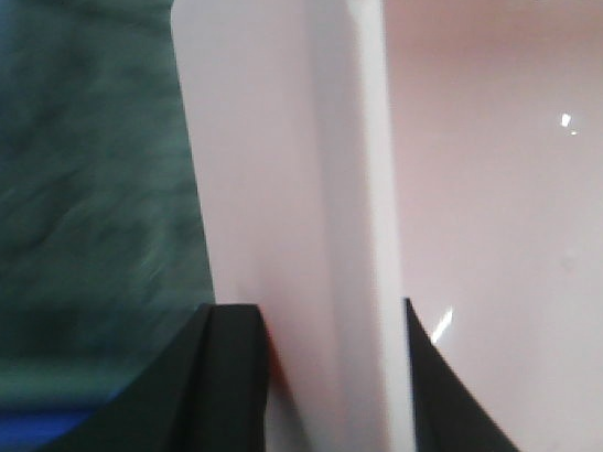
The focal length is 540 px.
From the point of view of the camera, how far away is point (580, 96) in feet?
0.75

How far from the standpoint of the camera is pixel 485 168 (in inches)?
8.70

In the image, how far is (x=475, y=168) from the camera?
220 millimetres

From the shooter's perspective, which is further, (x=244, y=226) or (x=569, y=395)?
(x=569, y=395)

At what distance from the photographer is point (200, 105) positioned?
0.15 meters

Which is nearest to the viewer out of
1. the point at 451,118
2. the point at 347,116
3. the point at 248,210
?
the point at 347,116

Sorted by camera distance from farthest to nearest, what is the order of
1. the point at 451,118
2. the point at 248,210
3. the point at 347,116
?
the point at 451,118
the point at 248,210
the point at 347,116

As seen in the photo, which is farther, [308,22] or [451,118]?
[451,118]

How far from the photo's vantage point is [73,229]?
1.064 feet

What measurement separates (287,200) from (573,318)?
196 millimetres

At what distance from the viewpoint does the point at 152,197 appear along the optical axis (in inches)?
13.37

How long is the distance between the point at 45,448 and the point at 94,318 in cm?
28.3

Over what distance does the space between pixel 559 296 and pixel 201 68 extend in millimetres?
185

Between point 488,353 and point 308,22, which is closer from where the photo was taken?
point 308,22

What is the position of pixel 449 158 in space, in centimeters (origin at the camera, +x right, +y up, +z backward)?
(5.9, 2.7, -21.6)

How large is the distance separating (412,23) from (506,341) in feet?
0.45

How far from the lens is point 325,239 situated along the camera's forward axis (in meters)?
0.09

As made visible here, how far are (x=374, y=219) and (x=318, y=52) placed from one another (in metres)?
0.03

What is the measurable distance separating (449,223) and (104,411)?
16.7 cm

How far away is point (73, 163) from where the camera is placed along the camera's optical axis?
0.33m

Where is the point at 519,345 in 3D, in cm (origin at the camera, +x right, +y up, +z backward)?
(9.4, -5.1, -23.6)

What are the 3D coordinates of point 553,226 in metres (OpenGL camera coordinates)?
(0.109, 0.000, -0.235)

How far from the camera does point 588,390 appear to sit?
0.797 feet
